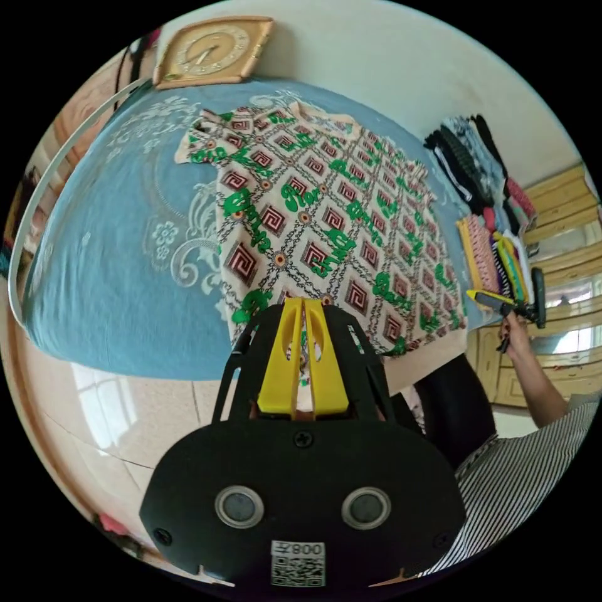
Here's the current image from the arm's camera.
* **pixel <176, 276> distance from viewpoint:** 18.1 cm
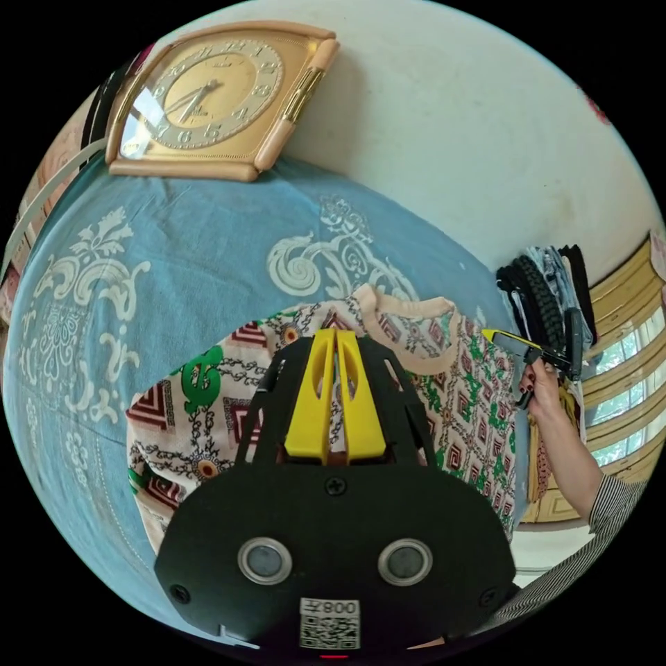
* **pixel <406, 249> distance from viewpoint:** 35.3 cm
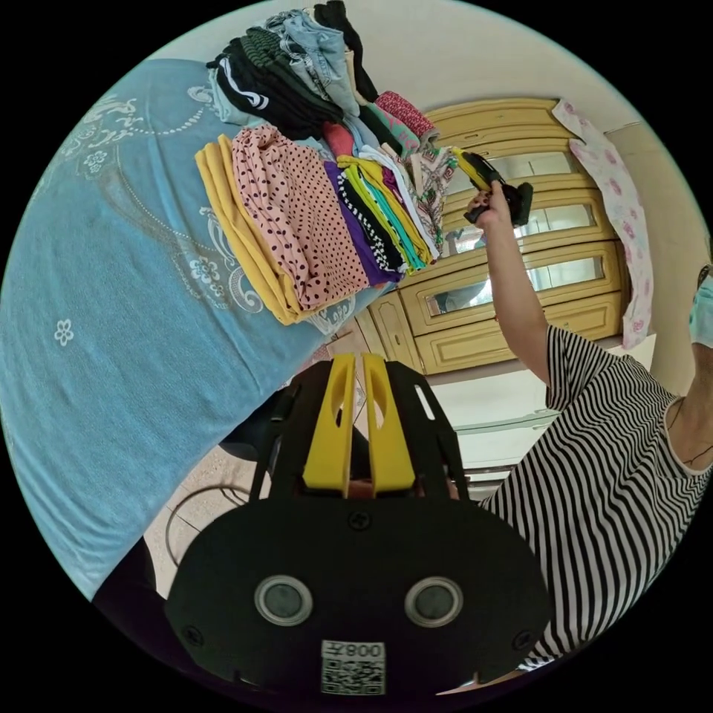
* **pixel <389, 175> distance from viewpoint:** 54.5 cm
